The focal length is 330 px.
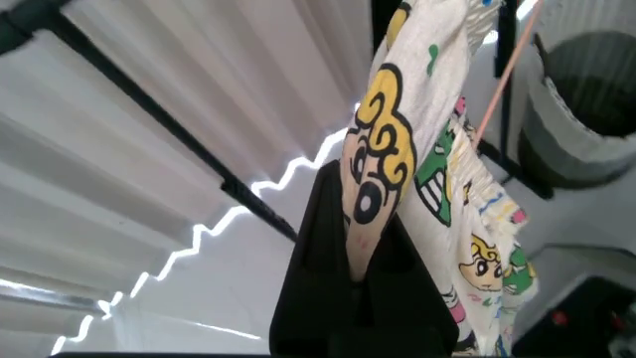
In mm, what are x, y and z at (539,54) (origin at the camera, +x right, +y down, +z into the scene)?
(563, -310, 800)

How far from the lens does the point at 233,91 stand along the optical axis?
1.21m

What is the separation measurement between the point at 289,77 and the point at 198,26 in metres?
0.41

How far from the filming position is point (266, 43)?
1.14m

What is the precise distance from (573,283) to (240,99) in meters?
1.16

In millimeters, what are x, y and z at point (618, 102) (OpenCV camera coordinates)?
(979, -242, 1029)

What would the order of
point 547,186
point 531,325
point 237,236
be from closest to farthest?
1. point 531,325
2. point 547,186
3. point 237,236

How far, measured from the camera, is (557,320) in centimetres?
72.8

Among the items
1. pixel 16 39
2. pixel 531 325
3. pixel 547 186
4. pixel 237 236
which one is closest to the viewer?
pixel 16 39

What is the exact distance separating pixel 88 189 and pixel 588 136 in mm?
1485

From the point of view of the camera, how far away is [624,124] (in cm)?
102.0

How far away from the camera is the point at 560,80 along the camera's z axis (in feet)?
3.55

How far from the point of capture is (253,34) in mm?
1089

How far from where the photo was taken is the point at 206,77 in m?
1.12

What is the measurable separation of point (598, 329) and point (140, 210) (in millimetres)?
1492

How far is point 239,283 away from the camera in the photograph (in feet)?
4.62

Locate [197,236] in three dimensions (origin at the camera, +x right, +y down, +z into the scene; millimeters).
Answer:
(-572, 283, 1589)

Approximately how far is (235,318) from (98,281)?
0.66 metres

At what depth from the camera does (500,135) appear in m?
1.18

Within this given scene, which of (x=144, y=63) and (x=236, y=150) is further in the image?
(x=236, y=150)

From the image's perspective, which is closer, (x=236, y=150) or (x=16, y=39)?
(x=16, y=39)

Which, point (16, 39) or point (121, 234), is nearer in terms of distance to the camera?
point (16, 39)

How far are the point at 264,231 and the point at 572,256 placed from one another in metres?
1.12
